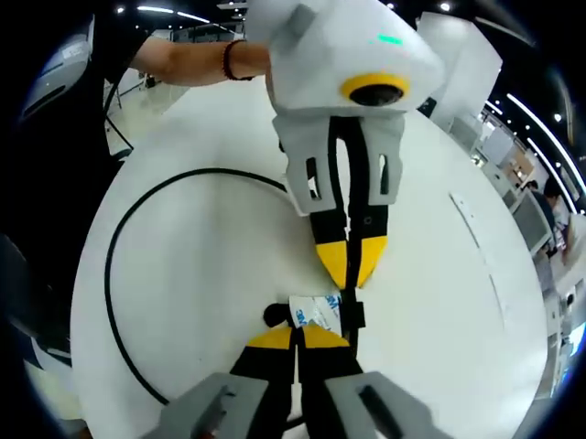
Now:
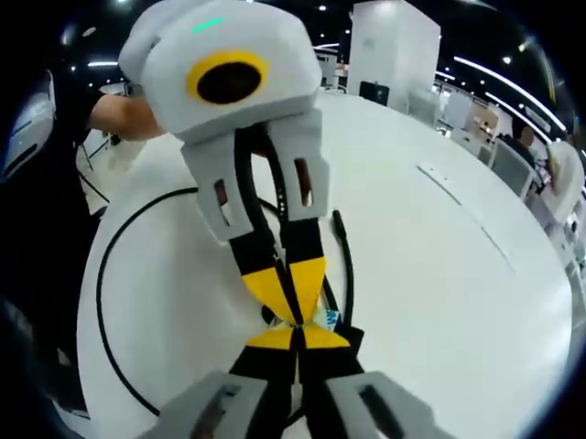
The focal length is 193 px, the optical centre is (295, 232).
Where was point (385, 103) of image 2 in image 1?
[429, 115]
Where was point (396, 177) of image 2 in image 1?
[429, 201]
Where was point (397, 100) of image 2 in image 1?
[442, 116]
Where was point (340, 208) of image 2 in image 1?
hidden
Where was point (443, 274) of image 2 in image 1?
[445, 310]
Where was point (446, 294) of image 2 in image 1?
[442, 330]
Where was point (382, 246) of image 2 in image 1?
[402, 268]
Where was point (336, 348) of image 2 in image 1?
on the gripper
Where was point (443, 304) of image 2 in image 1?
[438, 337]
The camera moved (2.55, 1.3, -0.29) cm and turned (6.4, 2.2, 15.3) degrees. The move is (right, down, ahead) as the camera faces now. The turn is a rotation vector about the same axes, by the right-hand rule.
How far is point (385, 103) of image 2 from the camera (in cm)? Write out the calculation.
In image 1: (429, 115)
Lens distortion: too large to triangulate
Depth by eye ~ 195.9 cm
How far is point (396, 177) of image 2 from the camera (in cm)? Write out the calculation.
In image 1: (429, 201)
Lens distortion: too large to triangulate
Depth by eye ~ 26.6 cm
